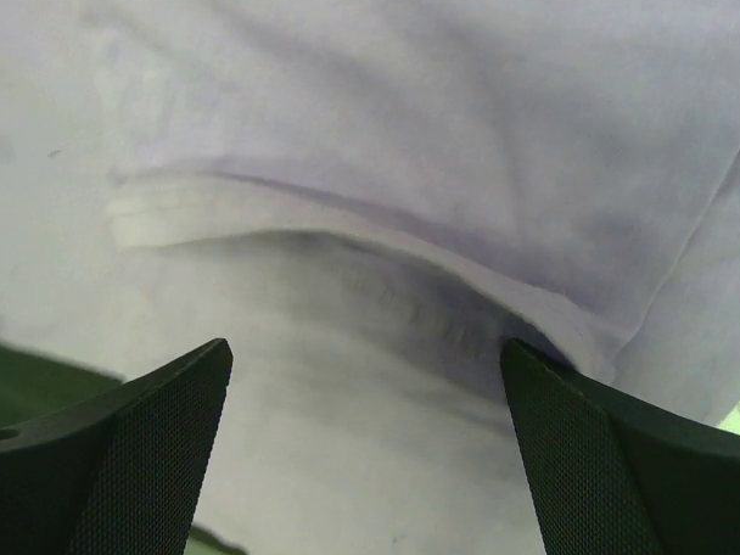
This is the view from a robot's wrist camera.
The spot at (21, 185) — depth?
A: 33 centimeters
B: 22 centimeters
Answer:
B
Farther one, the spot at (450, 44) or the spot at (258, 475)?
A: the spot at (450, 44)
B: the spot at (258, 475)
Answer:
B
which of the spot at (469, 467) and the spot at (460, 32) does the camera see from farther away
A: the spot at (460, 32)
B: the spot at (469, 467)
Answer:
B
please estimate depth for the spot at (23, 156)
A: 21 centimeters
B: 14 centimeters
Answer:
A
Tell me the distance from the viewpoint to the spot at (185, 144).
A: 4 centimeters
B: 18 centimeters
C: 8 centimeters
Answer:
B
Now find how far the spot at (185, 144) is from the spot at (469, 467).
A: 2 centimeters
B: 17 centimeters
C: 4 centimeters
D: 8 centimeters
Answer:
B
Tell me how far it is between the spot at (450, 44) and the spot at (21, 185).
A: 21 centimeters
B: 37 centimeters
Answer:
A
